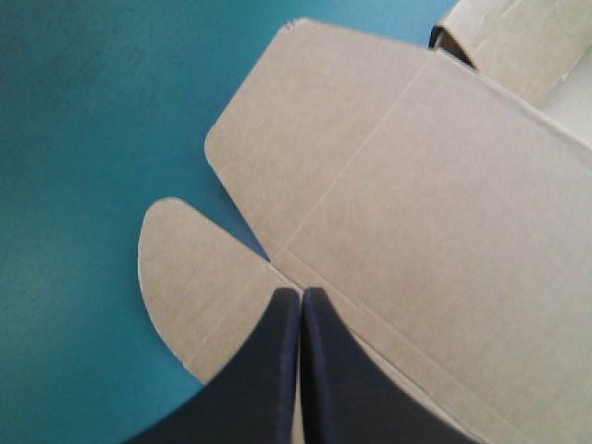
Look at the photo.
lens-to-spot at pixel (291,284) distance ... 0.266m.
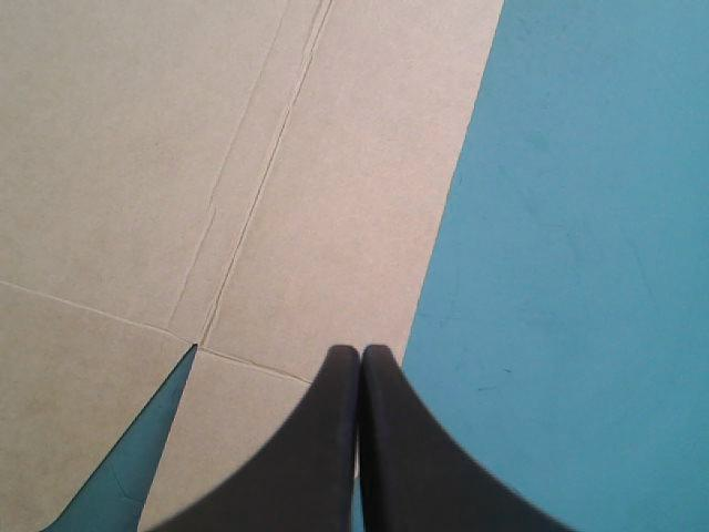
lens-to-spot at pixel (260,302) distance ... 0.273m.
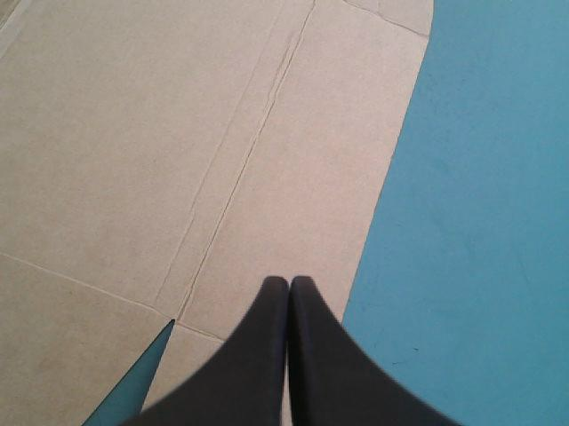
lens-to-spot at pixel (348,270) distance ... 0.297m.
